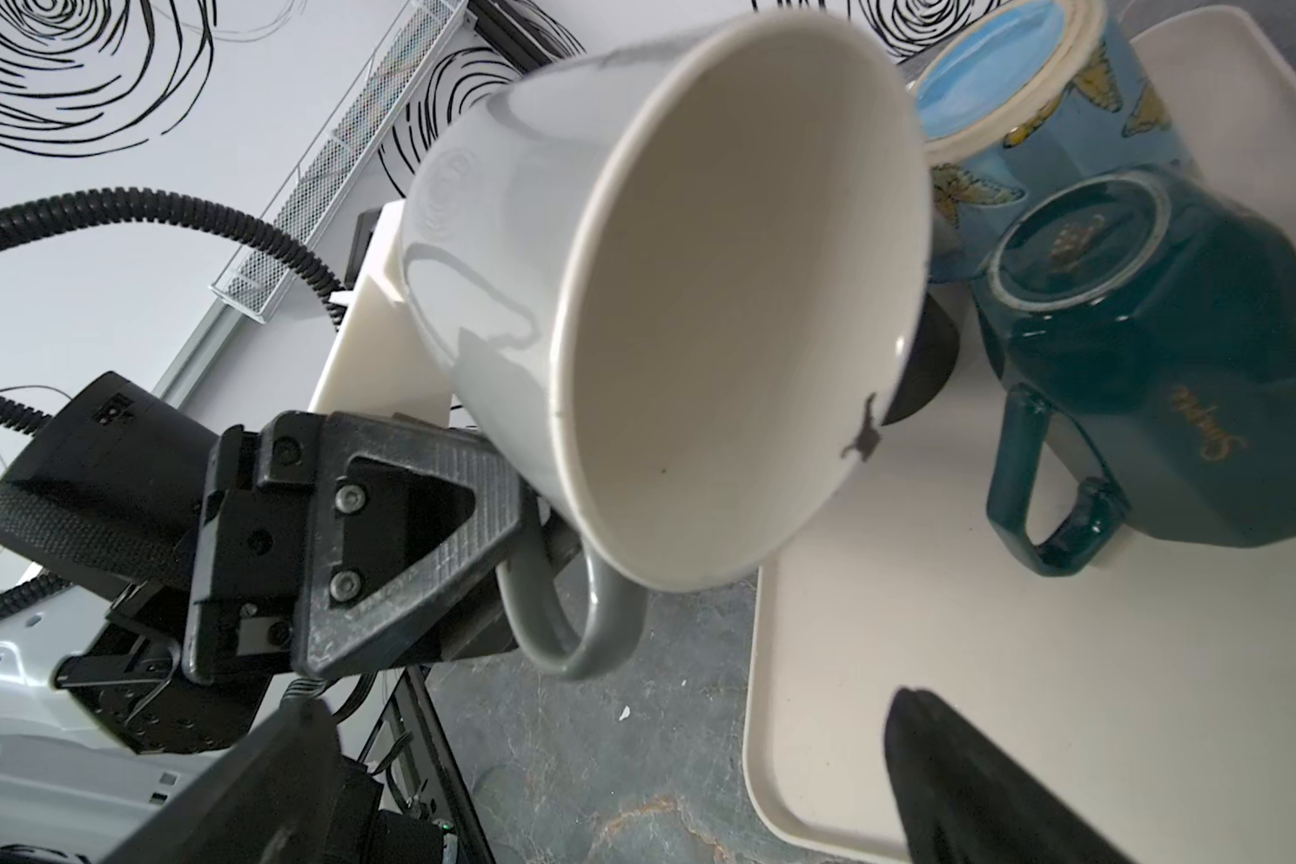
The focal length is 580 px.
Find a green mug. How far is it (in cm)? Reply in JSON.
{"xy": [1176, 360], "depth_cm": 15.7}
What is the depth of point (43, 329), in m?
0.59
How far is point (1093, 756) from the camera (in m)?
0.20
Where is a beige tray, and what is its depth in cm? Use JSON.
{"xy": [1228, 698], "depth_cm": 18.3}
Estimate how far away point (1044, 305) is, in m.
0.17
